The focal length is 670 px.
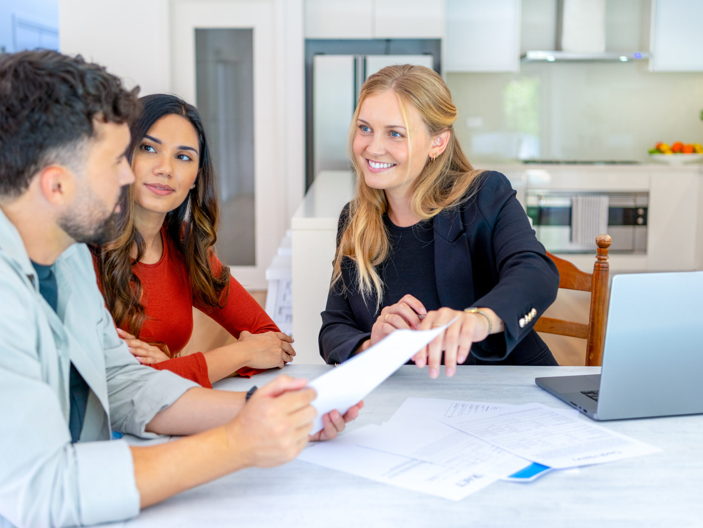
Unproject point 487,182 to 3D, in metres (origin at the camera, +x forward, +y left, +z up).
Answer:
(1.61, -0.32, 0.20)

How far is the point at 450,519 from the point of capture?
2.59 ft

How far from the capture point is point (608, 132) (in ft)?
17.8

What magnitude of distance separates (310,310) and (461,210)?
0.86 meters

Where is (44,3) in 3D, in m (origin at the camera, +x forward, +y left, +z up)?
(6.95, 3.18, 2.70)

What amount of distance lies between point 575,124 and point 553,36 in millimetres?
707

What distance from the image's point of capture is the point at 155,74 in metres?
4.54

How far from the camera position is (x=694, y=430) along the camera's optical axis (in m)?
1.06

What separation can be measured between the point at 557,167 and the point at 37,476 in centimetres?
462

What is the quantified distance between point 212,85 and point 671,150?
11.4 ft

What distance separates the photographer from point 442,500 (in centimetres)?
83

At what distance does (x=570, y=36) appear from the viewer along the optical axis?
5059 mm

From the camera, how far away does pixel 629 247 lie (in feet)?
16.4

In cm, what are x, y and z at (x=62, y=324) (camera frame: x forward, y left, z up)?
(90, 39, -8)

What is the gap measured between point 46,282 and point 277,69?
3.95 metres

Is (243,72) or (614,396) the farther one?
(243,72)

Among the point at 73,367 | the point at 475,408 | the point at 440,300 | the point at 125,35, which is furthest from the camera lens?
the point at 125,35

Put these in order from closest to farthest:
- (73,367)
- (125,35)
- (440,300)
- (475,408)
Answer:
1. (73,367)
2. (475,408)
3. (440,300)
4. (125,35)

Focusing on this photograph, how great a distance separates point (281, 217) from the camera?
482 centimetres

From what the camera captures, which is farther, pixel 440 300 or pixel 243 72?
pixel 243 72

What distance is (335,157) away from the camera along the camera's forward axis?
4831mm

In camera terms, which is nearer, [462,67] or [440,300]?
[440,300]

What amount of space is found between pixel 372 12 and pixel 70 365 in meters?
4.24
